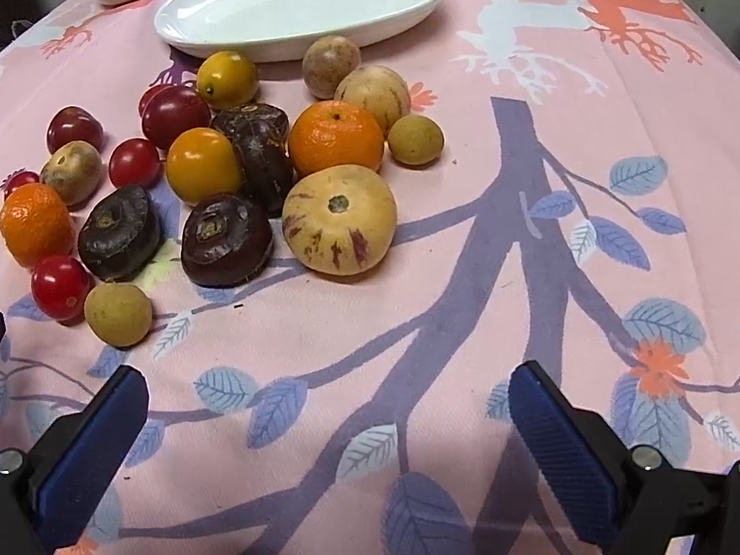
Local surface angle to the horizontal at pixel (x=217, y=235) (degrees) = 10 degrees
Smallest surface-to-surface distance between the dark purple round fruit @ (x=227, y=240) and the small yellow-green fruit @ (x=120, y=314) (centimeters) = 2.0 centimetres
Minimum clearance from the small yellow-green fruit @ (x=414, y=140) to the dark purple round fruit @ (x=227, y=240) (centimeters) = 7.3 centimetres
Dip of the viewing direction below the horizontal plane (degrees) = 57 degrees
